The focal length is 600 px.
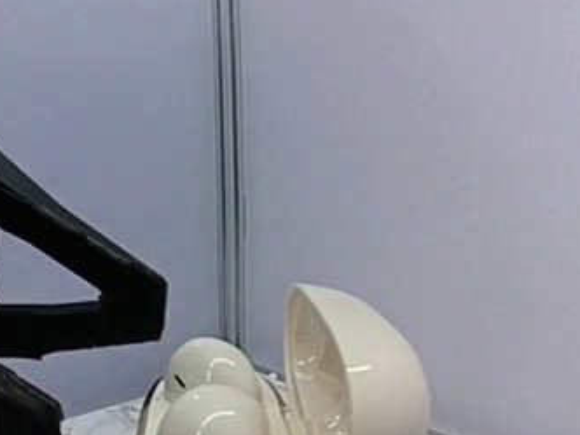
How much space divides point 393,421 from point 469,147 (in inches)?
25.04

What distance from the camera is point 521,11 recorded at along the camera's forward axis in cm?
60.1

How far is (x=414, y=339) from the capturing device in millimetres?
738

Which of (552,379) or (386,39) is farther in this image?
(386,39)

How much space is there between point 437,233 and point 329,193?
176mm

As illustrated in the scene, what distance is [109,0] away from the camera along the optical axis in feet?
2.548

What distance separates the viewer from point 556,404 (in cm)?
60.6

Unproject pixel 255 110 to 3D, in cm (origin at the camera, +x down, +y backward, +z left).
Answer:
(-16.2, -90.7, 5.1)

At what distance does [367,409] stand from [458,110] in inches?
25.42

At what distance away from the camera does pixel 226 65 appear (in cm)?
92.6

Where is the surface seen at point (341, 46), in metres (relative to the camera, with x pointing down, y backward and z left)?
(-0.226, -0.780, -0.072)

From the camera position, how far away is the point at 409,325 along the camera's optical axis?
2.437ft

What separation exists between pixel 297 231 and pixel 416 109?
26.0cm

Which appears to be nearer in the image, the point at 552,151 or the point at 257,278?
the point at 552,151

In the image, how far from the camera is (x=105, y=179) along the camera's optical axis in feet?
2.619

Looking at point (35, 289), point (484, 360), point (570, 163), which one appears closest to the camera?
point (570, 163)

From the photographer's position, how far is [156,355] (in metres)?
0.875

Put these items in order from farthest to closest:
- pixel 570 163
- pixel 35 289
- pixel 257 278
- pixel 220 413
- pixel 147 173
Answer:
pixel 257 278, pixel 147 173, pixel 35 289, pixel 570 163, pixel 220 413

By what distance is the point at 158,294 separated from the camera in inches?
5.12

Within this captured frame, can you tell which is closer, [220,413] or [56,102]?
[220,413]

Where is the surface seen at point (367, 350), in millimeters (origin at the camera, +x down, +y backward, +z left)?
(18, -79, -11)

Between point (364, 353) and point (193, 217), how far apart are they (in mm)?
855

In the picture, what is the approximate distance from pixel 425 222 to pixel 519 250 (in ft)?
0.416
